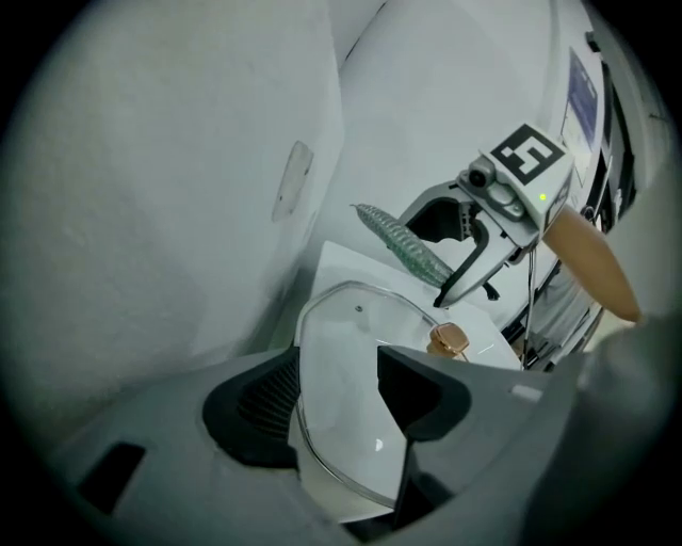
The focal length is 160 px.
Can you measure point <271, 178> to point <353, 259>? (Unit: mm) Roughly 289 mm.
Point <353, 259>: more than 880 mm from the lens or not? No
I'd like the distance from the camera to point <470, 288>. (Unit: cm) It's roughly 11.9 cm from the lens.
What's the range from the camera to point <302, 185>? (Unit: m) Depth: 0.137 m.
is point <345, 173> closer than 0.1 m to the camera No
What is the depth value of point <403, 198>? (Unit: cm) Its depth is about 34.9 cm.
